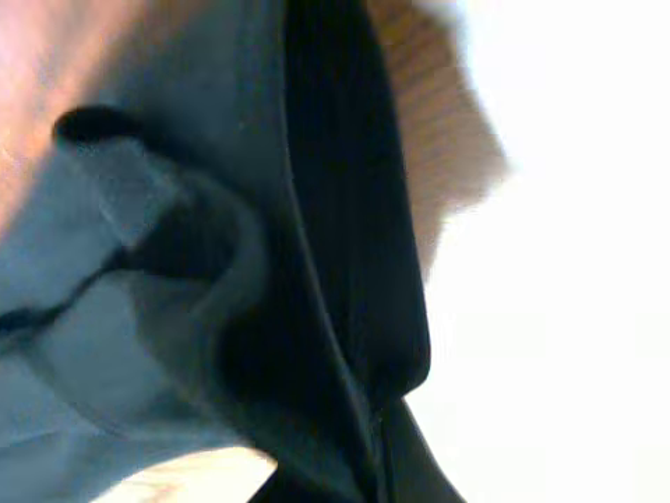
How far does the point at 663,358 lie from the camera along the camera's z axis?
0.406ft

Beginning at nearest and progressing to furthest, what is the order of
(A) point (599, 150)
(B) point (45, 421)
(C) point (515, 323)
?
1. (A) point (599, 150)
2. (C) point (515, 323)
3. (B) point (45, 421)

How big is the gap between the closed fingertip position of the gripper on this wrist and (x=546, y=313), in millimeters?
68

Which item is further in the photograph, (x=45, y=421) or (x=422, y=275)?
(x=45, y=421)

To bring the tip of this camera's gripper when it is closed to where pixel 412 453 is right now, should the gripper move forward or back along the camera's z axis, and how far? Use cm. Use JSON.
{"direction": "back", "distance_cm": 3.1}

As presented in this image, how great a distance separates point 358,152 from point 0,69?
0.401ft

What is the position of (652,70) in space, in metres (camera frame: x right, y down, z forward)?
(0.063, -0.036, 0.086)

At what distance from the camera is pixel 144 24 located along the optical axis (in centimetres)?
12.4

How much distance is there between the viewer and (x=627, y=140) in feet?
0.312

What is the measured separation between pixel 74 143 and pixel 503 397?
0.168 meters

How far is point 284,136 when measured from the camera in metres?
0.124

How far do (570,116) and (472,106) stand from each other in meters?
0.022

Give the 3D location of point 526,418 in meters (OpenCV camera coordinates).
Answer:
(0.068, 0.059, 0.155)

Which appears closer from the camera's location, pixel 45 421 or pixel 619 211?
pixel 619 211

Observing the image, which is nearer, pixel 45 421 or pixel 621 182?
pixel 621 182

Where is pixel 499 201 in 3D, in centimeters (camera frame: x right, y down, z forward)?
(4.3, -1.3, 11.6)

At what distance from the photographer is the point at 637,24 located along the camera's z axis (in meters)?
0.082

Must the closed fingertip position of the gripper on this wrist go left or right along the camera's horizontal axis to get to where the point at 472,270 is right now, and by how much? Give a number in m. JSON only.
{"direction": "right", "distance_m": 0.035}

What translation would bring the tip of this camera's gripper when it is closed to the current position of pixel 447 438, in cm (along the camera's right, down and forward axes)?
(3.9, 3.9, 8.1)

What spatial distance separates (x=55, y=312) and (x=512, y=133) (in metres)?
0.211

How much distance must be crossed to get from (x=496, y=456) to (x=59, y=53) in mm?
203

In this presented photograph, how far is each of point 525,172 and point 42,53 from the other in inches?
5.72

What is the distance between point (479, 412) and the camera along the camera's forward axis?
0.161 m

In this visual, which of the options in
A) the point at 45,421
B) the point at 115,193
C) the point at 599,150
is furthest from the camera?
the point at 45,421

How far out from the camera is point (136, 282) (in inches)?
7.13

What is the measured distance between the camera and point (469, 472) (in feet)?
0.599

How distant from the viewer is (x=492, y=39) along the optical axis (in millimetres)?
93
